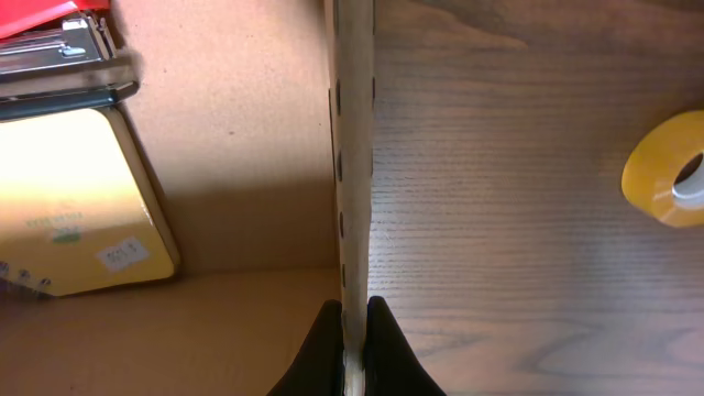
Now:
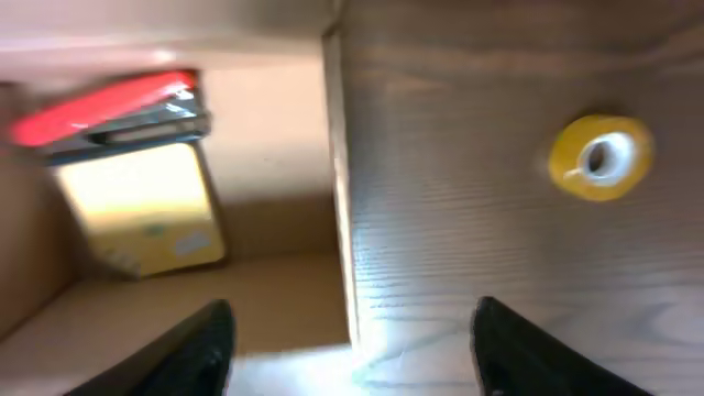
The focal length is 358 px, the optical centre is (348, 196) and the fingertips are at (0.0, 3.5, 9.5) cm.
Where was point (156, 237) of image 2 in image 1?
[70, 243]
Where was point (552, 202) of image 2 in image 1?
[611, 216]
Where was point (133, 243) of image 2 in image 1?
[35, 253]
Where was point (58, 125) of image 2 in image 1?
out of view
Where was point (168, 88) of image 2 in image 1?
[61, 11]
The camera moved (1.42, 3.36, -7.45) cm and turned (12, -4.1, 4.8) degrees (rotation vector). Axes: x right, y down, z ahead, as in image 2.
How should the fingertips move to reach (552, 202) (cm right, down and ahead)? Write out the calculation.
Match in image 1: (611, 216)
Lens distortion: small
With the camera's turn undone = (611, 216) rotated by (-12, 4.1, -4.8) degrees = (665, 271)
Disparity in x = 665 - 552 = 113 px
Pixels from centre = 665 - 348 = 317 px
Depth = (focal length * move right - pixels from centre * move ahead) / disparity = (358 * 1.42 - 317 * (-7.45)) / 113 = (508.36 - (-2361.65)) / 113 = 2870.01 / 113 = 25.4 cm
Right of the camera = (x - centre x) * depth / focal length = (552 - 348) * 25.4 / 358 = 14.5 cm
Down from the camera = (y - centre y) * depth / focal length = (202 - 196) * 25.4 / 358 = 0.4 cm
Offset = (right, down, depth) - fingertips = (14.5, 0.4, 25.4) - (0.0, 3.5, 9.5) = (14.5, -3.1, 15.9) cm
Between the fingers? no
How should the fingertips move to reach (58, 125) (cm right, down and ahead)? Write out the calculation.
Match in image 1: out of view, so can't triangulate
Depth by eye ≈ 19.7 cm
Right of the camera ≈ -16.2 cm
Down from the camera ≈ -3.9 cm
Offset = (right, down, depth) - fingertips = (-16.2, -3.9, 19.7) - (0.0, 3.5, 9.5) = (-16.2, -7.4, 10.2) cm
Between the fingers? no
